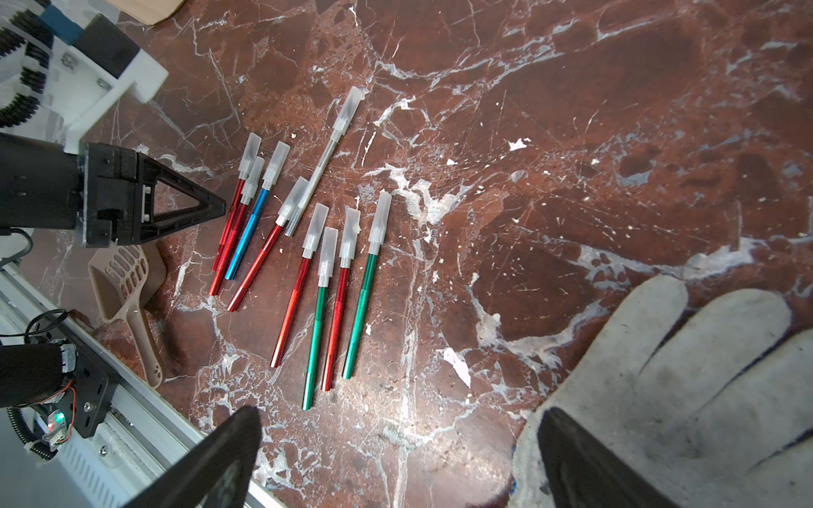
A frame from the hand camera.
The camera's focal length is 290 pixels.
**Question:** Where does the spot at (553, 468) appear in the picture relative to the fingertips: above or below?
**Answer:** below

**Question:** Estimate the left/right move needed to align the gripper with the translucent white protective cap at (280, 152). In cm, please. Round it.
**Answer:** 12 centimeters left

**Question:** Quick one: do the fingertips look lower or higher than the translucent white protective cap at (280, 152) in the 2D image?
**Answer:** lower

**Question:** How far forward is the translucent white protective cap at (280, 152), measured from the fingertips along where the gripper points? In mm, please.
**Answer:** 237 millimeters

